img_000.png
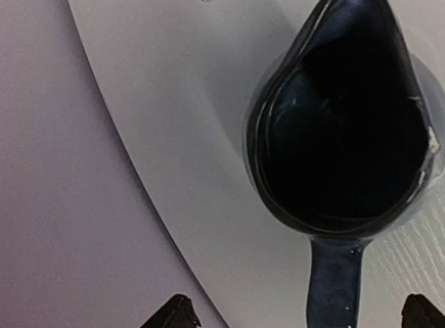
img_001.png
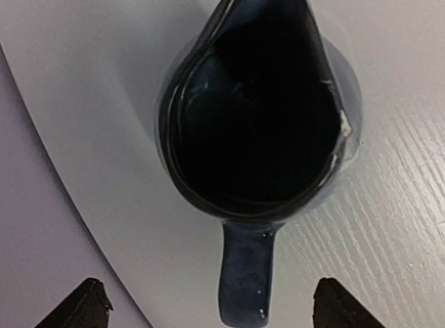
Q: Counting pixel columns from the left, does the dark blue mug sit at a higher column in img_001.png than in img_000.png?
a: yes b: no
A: b: no
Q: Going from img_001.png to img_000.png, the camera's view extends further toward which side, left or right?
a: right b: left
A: b: left
